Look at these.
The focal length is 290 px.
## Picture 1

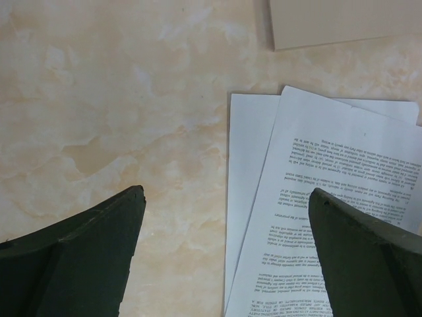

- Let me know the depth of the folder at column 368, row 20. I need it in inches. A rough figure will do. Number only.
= 11
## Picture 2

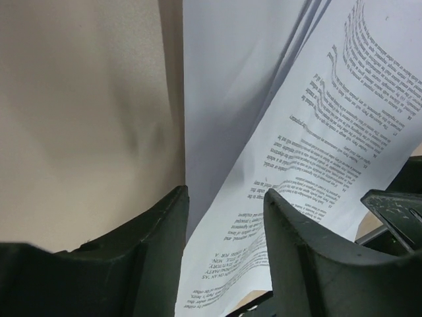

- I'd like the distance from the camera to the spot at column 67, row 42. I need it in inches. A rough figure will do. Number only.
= 5
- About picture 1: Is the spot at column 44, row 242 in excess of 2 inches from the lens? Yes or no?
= Yes.
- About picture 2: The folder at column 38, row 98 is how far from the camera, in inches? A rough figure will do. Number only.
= 5
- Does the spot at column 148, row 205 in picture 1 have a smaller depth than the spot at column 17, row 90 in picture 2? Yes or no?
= No.
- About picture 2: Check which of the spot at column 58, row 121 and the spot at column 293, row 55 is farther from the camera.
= spot at column 293, row 55
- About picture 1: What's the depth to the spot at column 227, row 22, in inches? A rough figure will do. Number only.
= 10
